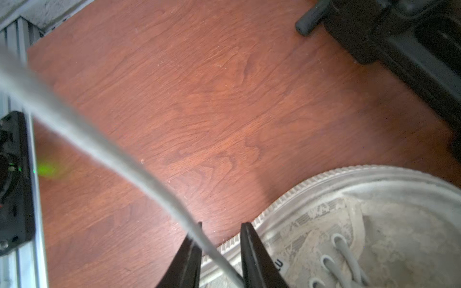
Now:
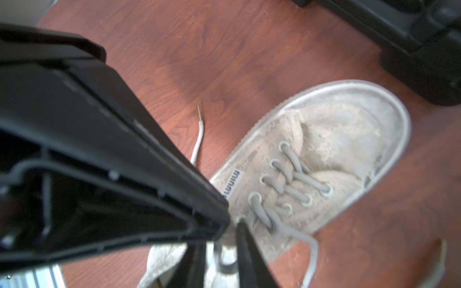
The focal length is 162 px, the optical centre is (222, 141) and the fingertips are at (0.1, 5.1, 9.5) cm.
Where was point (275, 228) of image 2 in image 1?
out of view
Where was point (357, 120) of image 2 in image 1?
[437, 234]
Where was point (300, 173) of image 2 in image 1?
[359, 285]
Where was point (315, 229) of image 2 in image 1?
out of view
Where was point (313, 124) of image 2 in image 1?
[375, 218]
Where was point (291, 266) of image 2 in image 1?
out of view
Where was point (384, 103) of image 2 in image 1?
out of view
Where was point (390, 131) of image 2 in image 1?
out of view
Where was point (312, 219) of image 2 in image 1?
out of view
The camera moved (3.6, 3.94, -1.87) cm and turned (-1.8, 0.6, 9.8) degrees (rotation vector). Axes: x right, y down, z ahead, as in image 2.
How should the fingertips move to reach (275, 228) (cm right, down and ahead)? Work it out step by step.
Same point in image 1: out of view, so can't triangulate
Estimated depth ≈ 10.3 cm
Right of the camera ≈ 3.4 cm
Down from the camera ≈ 5.2 cm
From the fingertips = (right, down, depth) - fingertips = (3.4, 5.2, 10.3) - (0.1, 5.1, 9.5) = (3.3, 0.1, 0.8) cm
Between the fingers? maybe
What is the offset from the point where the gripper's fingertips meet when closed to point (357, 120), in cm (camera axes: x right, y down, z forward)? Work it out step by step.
Same point in image 1: (437, 234)
Lens distortion: small
Without the rotation = (437, 234) rotated by (1.8, -0.6, -9.8) degrees = (441, 190)
Disparity in x = 441 - 357 = 84 px
Pixels from centre = 441 - 222 = 219 px
Depth = (focal length × move right - pixels from centre × move ahead) / disparity = (162 × 3.6 - 219 × (-1.87)) / 84 = (583.2 - (-409.53)) / 84 = 992.73 / 84 = 11.8 cm
Right of the camera = (x - centre x) × depth / focal length = (357 - 222) × 11.8 / 162 = 9.8 cm
Down from the camera = (y - centre y) × depth / focal length = (120 - 141) × 11.8 / 162 = -1.5 cm
From the fingertips = (right, down, depth) - fingertips = (9.8, -1.5, 11.8) - (0.1, 5.1, 9.5) = (9.7, -6.6, 2.3) cm
Between the fingers? no
